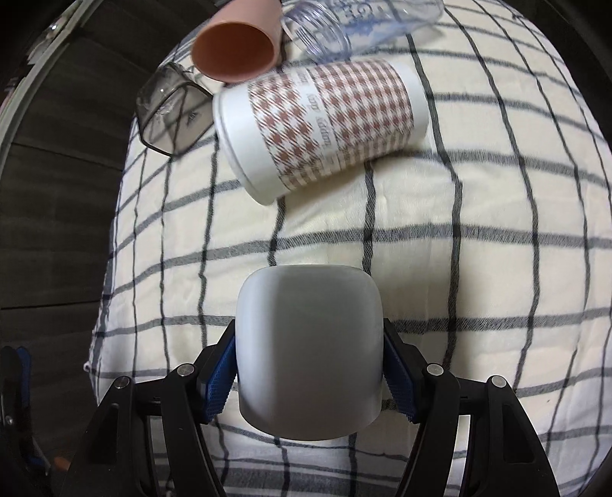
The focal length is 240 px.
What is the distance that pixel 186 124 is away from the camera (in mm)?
183

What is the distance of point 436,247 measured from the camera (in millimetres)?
117

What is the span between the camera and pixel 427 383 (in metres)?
0.065

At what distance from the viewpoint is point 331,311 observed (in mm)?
78

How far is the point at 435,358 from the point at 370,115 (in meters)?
0.131

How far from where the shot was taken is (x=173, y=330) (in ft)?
0.589

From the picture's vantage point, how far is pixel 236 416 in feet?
0.517

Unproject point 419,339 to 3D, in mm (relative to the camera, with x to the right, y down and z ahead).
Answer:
(62, 44, 119)

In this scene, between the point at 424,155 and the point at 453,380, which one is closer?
the point at 453,380

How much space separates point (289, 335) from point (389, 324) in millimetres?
48

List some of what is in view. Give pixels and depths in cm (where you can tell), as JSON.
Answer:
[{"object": "plain white cup", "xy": [310, 352], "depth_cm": 7.5}, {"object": "checked cloth", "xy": [478, 214], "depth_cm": 10.8}, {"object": "smoky clear cup", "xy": [172, 111]}, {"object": "pink cup", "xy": [237, 46]}, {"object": "clear jar", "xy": [360, 23]}, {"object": "houndstooth paper cup", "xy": [322, 133], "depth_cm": 8.8}]

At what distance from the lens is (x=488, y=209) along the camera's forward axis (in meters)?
0.106

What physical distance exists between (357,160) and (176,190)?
0.163m

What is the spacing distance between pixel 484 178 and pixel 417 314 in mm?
93

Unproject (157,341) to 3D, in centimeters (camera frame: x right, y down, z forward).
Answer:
(-15.2, 7.9, 18.9)

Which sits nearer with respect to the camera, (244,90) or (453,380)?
(453,380)

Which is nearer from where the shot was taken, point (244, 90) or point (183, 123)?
point (244, 90)

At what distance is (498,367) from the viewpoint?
10.0 cm
